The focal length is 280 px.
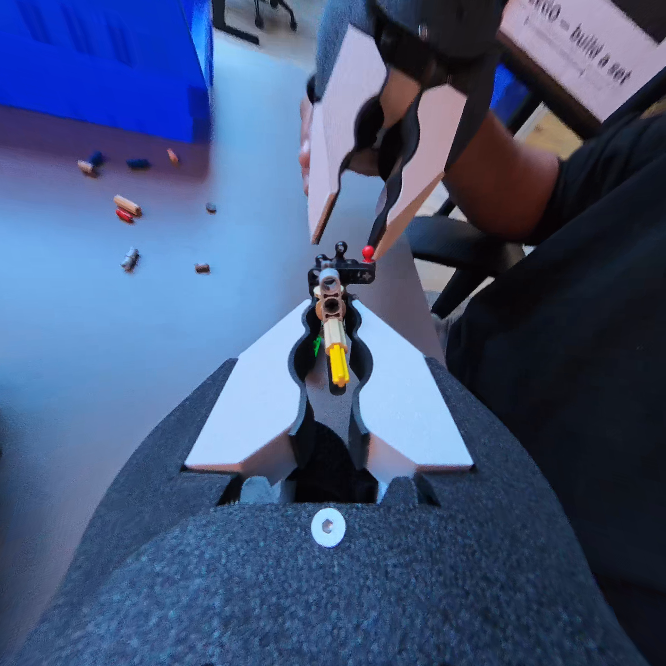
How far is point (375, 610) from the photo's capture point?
0.134 feet

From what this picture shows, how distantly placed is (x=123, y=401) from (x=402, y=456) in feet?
0.520

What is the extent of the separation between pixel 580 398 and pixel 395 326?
15.7 cm

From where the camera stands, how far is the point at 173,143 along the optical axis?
10.27 inches

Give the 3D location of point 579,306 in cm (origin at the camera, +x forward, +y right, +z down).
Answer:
(24.5, 21.6, -2.3)

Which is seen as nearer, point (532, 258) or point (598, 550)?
point (598, 550)

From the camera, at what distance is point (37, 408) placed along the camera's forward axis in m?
0.140

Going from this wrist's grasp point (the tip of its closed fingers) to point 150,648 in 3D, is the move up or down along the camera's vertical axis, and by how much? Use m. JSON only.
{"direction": "down", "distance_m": 0.057}

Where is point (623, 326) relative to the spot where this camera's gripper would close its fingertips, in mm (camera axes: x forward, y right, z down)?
(58, 219, 10)

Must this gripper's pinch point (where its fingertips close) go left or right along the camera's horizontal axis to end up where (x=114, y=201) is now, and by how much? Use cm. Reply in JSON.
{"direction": "left", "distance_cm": 16.1}

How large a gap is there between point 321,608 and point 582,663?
0.035 meters

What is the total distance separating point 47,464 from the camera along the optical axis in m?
0.132

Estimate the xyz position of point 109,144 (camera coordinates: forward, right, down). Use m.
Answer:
(0.236, -0.189, -0.159)

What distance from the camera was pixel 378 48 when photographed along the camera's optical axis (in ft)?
0.483

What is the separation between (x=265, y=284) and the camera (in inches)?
8.63

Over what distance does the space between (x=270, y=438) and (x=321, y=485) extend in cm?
10.3

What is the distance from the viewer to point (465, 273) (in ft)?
1.543

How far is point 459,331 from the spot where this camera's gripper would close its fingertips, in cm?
28.9

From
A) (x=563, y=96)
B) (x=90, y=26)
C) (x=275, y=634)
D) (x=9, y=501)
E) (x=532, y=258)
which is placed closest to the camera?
(x=275, y=634)

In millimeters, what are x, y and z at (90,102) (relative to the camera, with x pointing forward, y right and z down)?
(227, -197, -187)

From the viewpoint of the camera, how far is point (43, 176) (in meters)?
0.203

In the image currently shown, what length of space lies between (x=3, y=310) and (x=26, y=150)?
0.141 metres

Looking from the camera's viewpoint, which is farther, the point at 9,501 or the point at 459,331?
the point at 459,331

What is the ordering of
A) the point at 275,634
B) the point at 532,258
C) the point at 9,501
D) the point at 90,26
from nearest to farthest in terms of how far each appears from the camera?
the point at 275,634
the point at 9,501
the point at 90,26
the point at 532,258

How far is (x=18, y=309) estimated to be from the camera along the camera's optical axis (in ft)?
0.519

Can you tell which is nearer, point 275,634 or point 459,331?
point 275,634

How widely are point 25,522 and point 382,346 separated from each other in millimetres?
171
